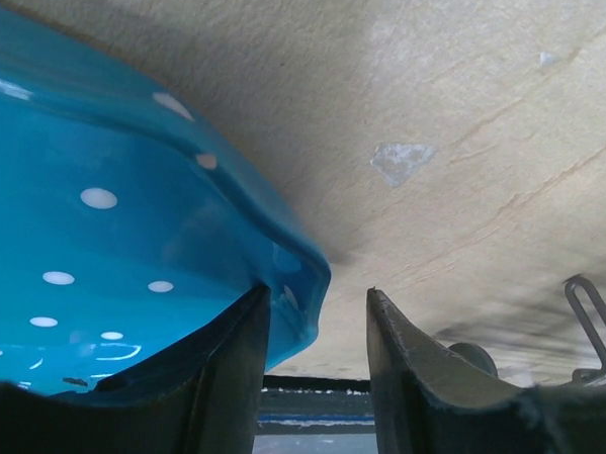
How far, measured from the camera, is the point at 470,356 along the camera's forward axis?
0.212 metres

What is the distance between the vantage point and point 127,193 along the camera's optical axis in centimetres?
10.7

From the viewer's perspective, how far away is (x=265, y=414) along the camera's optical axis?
32.7 cm

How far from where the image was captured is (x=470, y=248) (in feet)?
0.522

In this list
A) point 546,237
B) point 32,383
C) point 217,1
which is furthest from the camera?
point 32,383

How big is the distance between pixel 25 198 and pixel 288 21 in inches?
2.87

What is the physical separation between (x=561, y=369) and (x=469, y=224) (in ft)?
0.901

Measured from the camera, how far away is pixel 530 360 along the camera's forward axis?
0.305 meters

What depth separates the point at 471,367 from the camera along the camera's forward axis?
0.264ft

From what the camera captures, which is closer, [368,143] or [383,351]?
[383,351]

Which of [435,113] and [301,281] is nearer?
[435,113]

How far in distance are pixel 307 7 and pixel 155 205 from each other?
0.060 m

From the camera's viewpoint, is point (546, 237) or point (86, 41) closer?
point (86, 41)

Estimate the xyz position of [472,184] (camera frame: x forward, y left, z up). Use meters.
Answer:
(0.128, -0.051, 0.013)

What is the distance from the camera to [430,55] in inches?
3.55

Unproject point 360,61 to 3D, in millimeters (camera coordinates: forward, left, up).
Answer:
(90, -12, 35)

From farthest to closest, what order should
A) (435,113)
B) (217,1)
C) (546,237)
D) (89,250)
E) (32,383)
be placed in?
(32,383) > (546,237) > (89,250) > (435,113) > (217,1)

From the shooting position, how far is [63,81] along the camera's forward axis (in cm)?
7.5

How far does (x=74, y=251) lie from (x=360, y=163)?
0.269 ft

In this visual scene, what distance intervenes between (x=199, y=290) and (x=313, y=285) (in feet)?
0.130

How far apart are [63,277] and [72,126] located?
0.064 meters

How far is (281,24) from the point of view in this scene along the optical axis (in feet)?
0.271

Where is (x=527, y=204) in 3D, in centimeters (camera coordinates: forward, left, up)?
(13.9, -7.5, 0.7)
